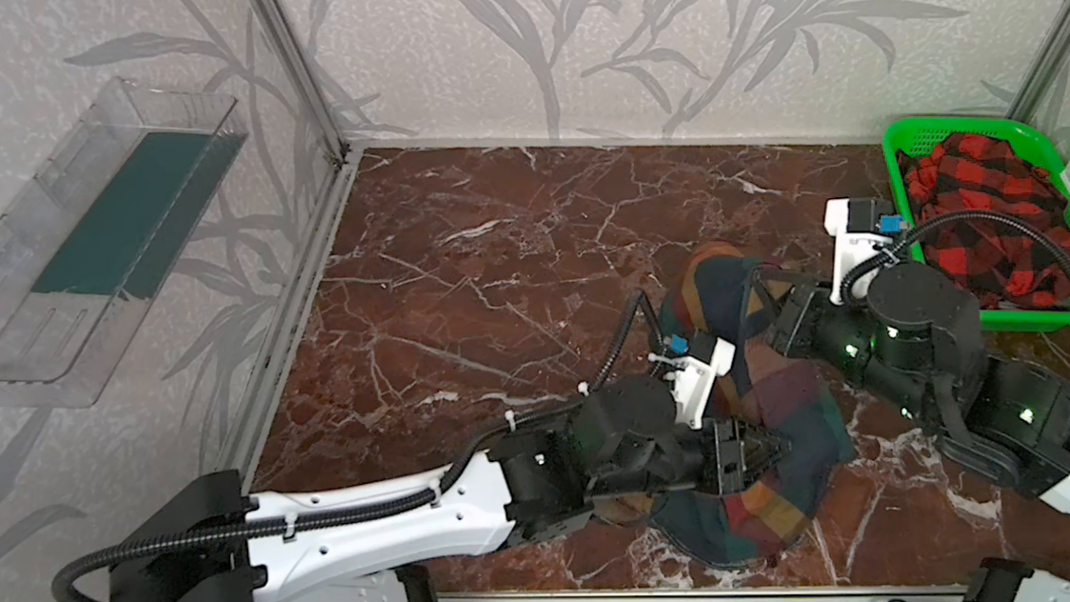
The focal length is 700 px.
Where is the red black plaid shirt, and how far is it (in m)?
(946, 178), 1.104 m
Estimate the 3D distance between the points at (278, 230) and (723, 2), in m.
0.789
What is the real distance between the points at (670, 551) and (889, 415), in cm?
34.1
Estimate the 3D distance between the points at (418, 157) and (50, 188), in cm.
59.4
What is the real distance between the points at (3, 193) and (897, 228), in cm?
79.1
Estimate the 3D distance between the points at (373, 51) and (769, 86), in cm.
66.1
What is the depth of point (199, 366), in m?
0.917
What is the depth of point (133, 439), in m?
0.798
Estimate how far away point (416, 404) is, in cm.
94.2
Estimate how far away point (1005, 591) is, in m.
0.658
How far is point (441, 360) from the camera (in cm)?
98.7
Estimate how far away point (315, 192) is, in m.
1.237
